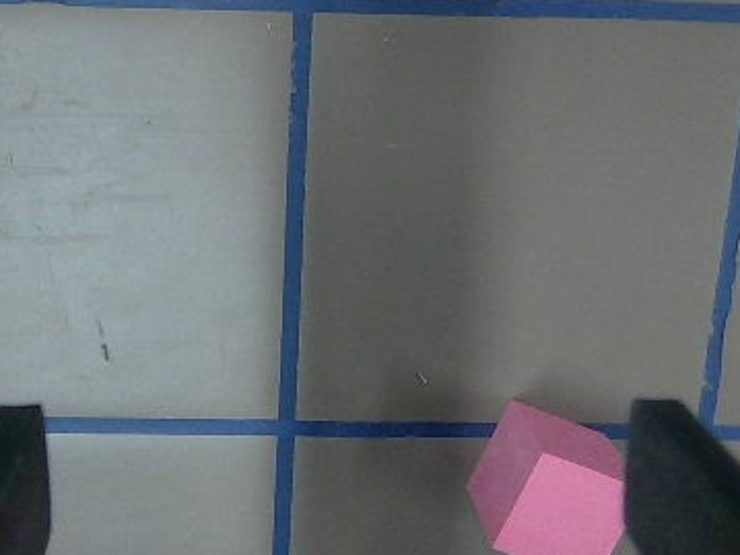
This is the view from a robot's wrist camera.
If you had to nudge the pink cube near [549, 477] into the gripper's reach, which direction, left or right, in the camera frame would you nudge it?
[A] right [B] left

B

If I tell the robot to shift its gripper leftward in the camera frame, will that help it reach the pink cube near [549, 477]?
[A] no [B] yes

A

